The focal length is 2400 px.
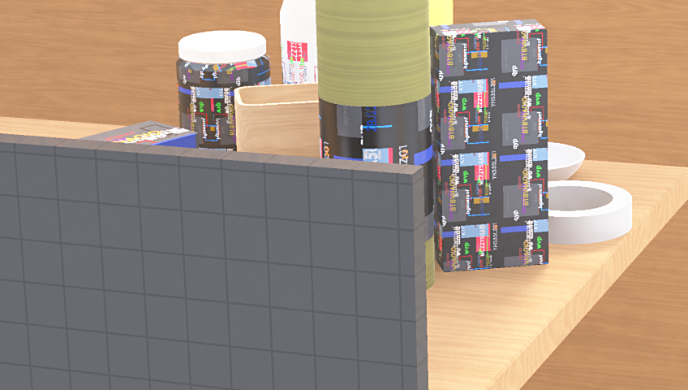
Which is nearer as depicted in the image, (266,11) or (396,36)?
(396,36)

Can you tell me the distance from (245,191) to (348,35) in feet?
1.070

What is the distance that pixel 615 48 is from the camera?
2503 mm

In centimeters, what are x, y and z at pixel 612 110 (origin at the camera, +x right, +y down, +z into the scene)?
(28.2, -8.9, 252.3)

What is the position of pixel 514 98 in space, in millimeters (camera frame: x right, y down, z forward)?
(135, -76, 1901)

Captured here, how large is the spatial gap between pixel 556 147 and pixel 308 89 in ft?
0.763

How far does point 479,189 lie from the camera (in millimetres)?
1918

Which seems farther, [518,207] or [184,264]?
[518,207]

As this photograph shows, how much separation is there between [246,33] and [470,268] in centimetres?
46.6

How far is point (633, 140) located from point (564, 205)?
1.520ft

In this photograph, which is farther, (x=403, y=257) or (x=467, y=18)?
(x=467, y=18)

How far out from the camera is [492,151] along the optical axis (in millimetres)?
1910

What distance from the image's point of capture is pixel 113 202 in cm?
156.1

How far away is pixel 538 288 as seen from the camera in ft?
6.195

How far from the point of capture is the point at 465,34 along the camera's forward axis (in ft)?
6.171

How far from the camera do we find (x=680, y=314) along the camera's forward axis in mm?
2558

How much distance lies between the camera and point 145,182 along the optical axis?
154.8 cm

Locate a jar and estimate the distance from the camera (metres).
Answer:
(217, 82), 2.244 metres
